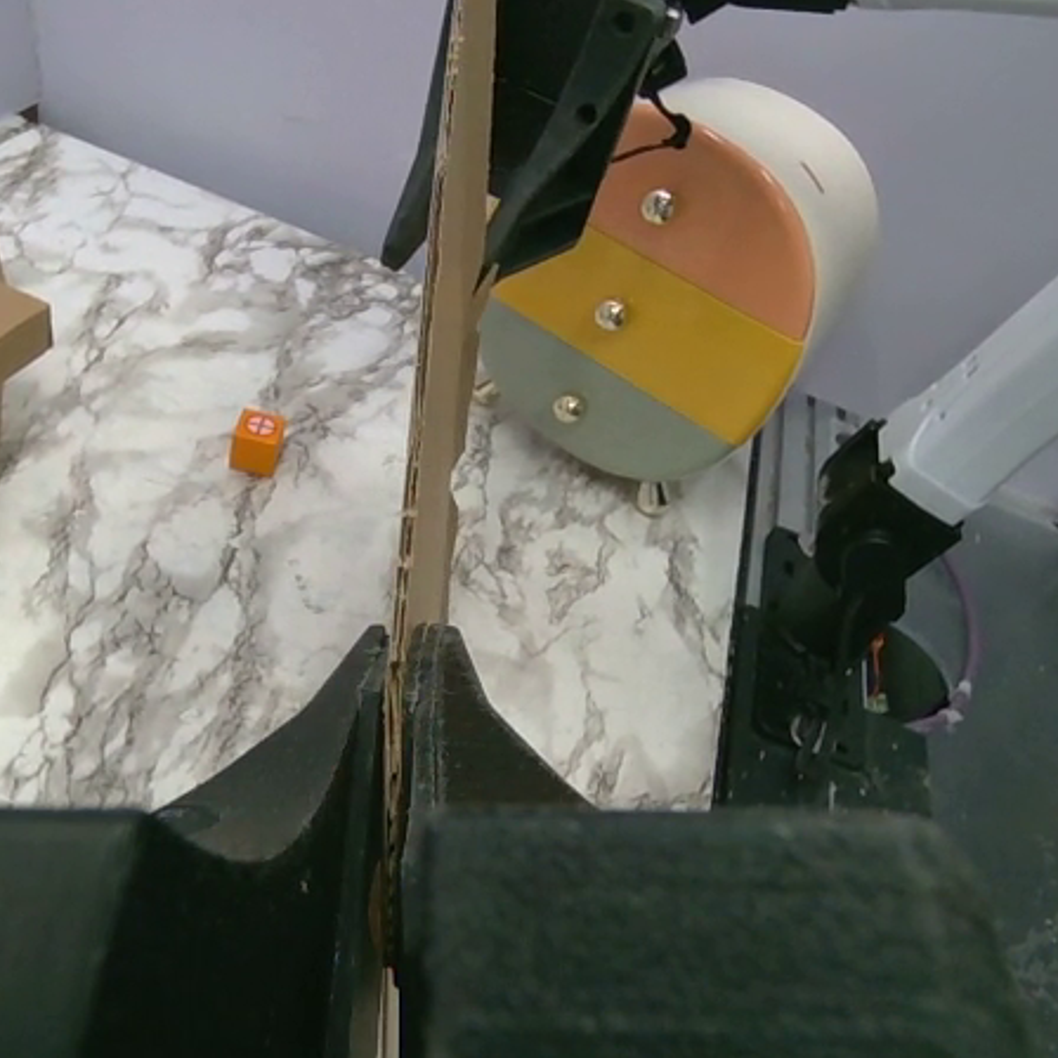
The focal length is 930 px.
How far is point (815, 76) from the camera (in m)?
0.682
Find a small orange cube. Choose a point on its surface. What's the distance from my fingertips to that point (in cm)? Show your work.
Where the fingertips would meet: at (407, 647), depth ≈ 14.9 cm
Small orange cube: at (258, 442), depth ≈ 58.3 cm
Forward = object depth - fingertip depth = 58.3 - 14.9 = 43.4 cm
Right of the fingertips ≈ -11.5 cm
Down from the fingertips ≈ -7.5 cm
Total distance = √(forward² + right² + down²) = √(43.4² + (-11.5)² + (-7.5)²) = 45.5 cm
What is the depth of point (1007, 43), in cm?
63.3
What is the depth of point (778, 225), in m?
0.516
